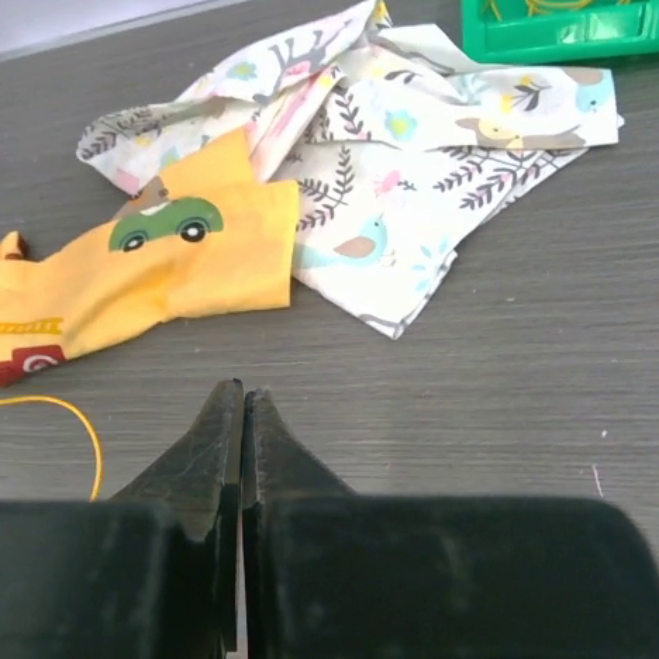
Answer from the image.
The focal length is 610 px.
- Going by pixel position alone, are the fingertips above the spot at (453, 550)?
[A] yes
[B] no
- [A] yes
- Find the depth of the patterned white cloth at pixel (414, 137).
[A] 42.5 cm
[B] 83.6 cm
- [A] 42.5 cm
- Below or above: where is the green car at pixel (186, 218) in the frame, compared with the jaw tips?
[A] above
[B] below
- [A] above
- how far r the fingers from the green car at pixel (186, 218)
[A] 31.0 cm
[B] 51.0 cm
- [A] 31.0 cm
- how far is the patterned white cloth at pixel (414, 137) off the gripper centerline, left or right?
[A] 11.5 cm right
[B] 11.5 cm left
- [A] 11.5 cm right
